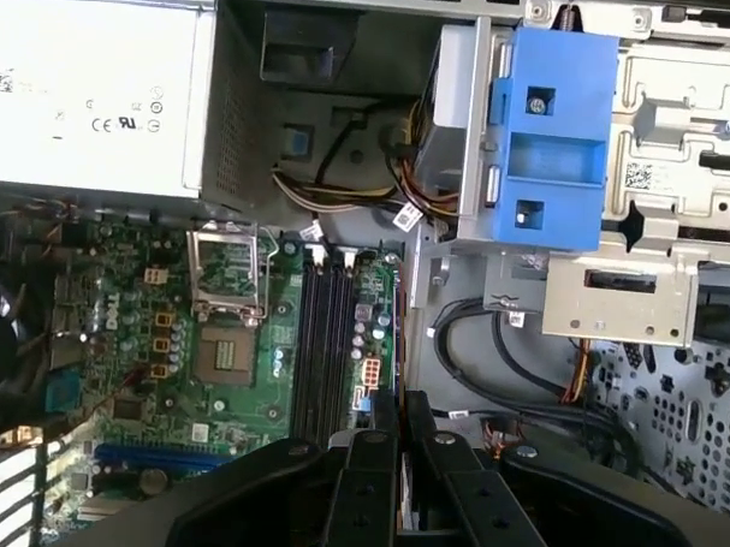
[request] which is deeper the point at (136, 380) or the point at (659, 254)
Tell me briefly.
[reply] Probably the point at (136, 380).
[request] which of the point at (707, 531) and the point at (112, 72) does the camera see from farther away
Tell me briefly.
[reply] The point at (112, 72), by depth.
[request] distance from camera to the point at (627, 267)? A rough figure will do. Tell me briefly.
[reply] The depth is 19 cm.
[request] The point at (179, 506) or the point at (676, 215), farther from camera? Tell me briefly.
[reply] The point at (676, 215), I'd say.
